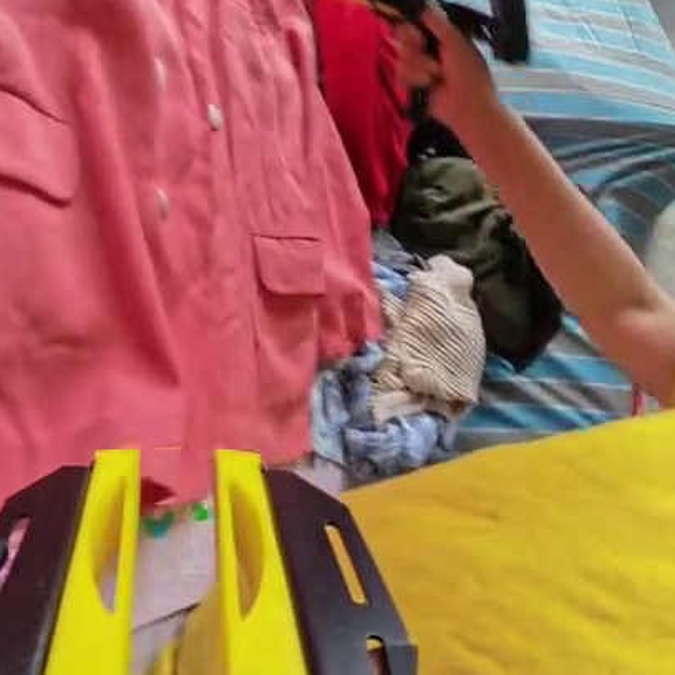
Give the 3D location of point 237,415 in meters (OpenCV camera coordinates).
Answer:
(-0.086, 0.068, 0.403)

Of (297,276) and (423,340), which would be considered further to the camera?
(423,340)

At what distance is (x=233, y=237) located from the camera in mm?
420

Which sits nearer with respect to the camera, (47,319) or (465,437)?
(47,319)

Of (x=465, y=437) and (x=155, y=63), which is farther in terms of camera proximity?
(x=465, y=437)

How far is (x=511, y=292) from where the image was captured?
1133mm

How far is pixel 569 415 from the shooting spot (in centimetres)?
124.0

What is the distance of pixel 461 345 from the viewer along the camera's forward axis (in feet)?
2.876

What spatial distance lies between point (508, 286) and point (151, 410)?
3.302 feet

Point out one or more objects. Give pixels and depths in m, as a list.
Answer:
- pink coat (22, 184): 0.213 m

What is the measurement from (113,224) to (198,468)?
19.0 centimetres

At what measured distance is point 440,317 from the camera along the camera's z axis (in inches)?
32.43

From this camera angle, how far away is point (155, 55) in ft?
1.057

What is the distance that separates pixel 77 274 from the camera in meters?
0.246

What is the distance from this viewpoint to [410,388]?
0.791m

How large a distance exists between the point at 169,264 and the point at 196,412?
0.114 meters

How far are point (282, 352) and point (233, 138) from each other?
21.7 cm

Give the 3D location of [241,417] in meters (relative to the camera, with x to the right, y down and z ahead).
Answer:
(-0.085, 0.070, 0.409)
